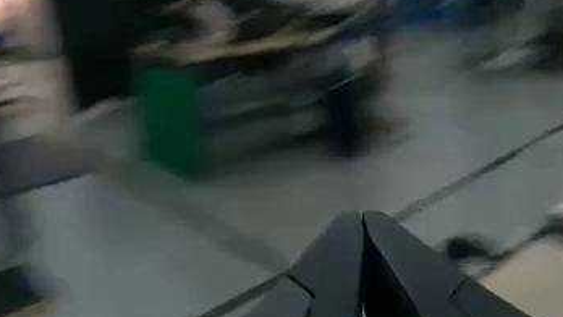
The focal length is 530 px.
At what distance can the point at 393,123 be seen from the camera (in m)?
4.404

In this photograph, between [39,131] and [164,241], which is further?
[39,131]

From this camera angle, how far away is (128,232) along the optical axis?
289.4 centimetres

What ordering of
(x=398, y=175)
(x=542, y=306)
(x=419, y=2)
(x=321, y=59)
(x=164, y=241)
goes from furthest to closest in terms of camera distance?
(x=419, y=2) → (x=321, y=59) → (x=398, y=175) → (x=164, y=241) → (x=542, y=306)

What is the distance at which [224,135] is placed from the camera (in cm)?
415.4

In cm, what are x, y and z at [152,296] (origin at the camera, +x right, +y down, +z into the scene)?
(-54.3, 58.9, 229.5)

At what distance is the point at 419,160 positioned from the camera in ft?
11.799

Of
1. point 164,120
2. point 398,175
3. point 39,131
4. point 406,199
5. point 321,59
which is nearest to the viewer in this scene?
point 406,199

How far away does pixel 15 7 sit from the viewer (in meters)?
4.422

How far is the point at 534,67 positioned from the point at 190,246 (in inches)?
164.05

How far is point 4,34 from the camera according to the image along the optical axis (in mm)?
4451

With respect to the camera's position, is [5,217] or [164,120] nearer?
[5,217]

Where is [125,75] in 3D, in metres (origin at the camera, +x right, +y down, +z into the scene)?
(-1.360, -0.734, 4.687)

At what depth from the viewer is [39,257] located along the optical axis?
2.685 metres

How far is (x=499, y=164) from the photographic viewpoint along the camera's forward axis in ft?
11.158

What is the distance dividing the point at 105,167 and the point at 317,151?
1555 mm

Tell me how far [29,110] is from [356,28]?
294.0 cm

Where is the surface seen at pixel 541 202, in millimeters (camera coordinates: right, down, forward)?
(1463, 251, 2850)

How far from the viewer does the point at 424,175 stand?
3330 mm

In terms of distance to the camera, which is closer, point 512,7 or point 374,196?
point 374,196

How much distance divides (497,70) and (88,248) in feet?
14.616

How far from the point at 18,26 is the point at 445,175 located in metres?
3.651

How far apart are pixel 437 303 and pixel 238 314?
2.145 metres
